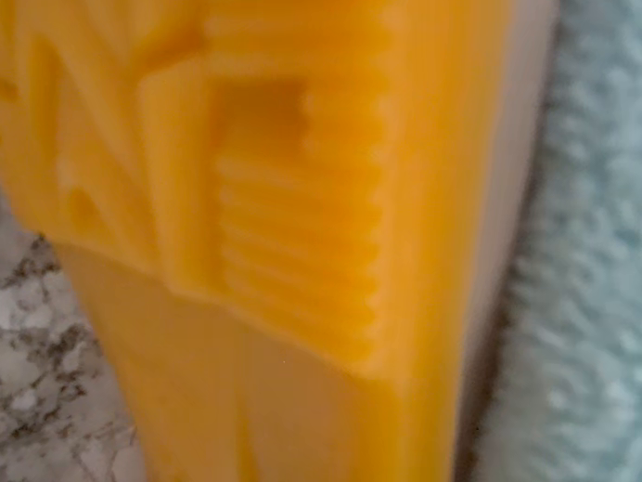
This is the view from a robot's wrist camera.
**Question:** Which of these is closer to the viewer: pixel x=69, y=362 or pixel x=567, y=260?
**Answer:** Pixel x=567, y=260

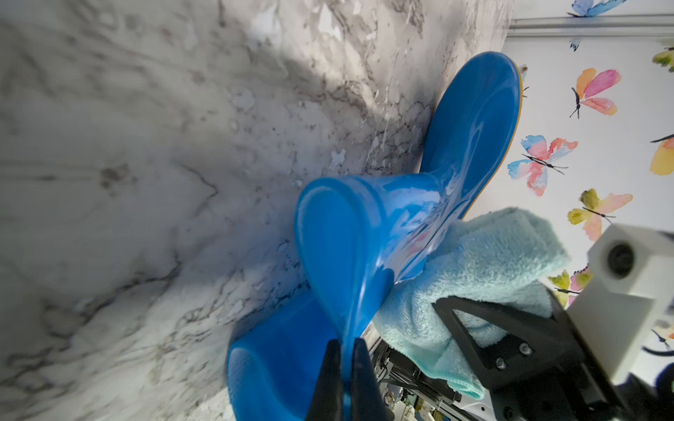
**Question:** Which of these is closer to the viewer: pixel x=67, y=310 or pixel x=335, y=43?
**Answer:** Pixel x=67, y=310

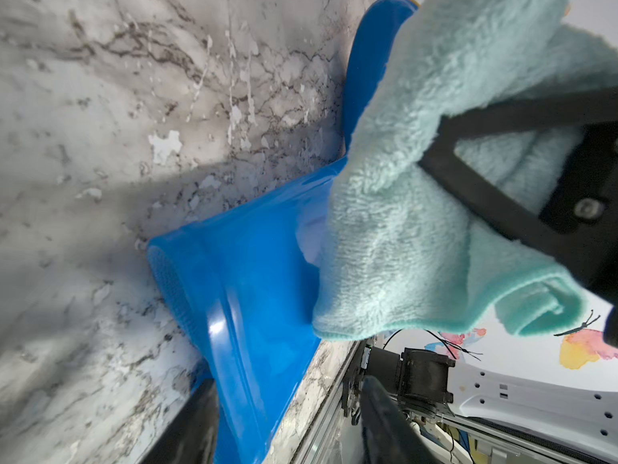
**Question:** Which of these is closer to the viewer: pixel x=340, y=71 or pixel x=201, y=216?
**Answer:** Pixel x=201, y=216

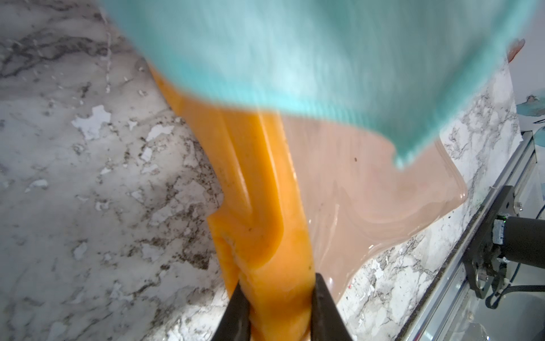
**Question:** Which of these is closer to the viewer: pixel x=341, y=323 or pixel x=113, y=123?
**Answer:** Pixel x=341, y=323

